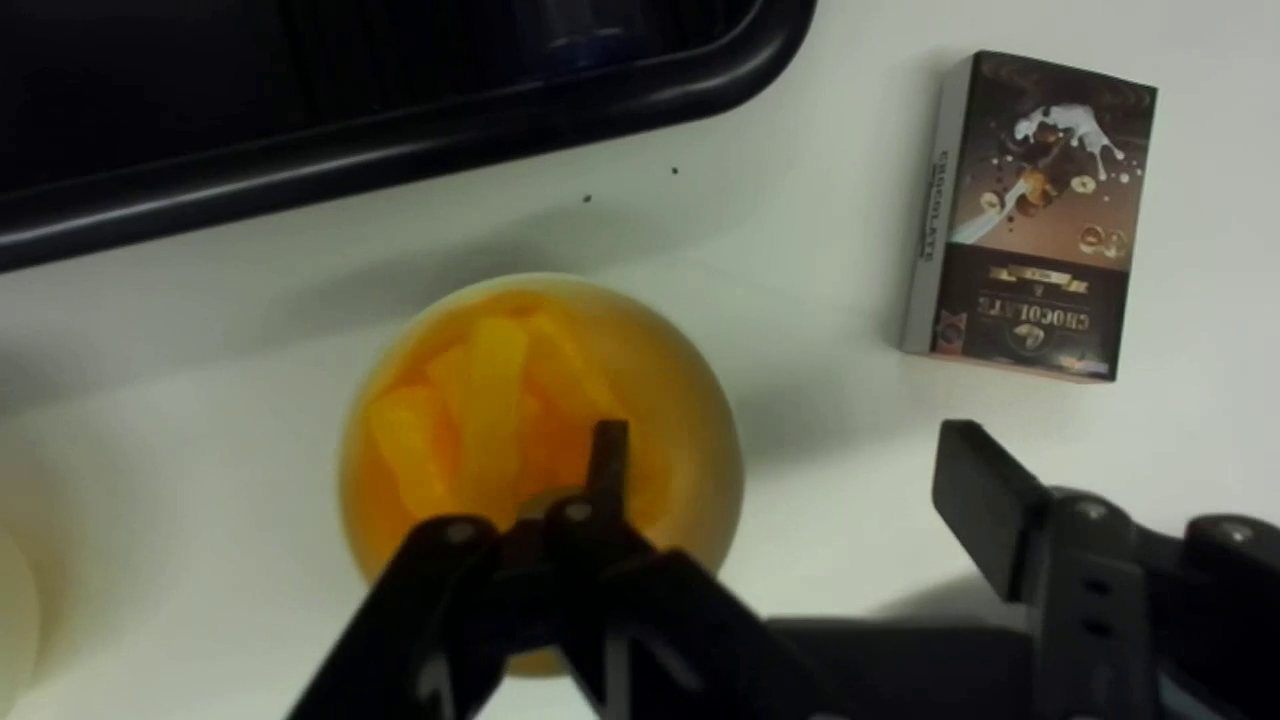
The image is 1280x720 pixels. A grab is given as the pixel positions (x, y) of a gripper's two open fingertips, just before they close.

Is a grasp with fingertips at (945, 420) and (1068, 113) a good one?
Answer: No

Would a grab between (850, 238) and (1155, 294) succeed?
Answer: Yes

